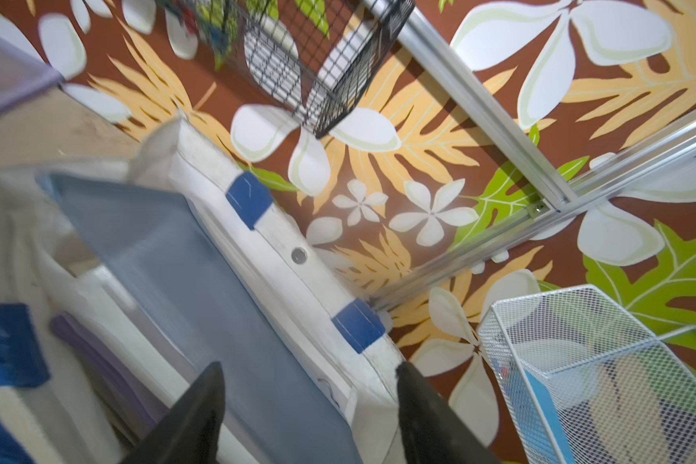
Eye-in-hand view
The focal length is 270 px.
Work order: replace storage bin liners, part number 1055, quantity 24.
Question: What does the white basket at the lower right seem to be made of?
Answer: Metal mesh

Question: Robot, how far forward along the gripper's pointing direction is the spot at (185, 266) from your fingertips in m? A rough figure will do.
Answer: 0.10 metres.

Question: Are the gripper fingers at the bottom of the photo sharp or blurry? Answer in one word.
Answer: Blurry

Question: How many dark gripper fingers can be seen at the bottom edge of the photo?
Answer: Two

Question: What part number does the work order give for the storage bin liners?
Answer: The part number for the storage bin liners is 1055.

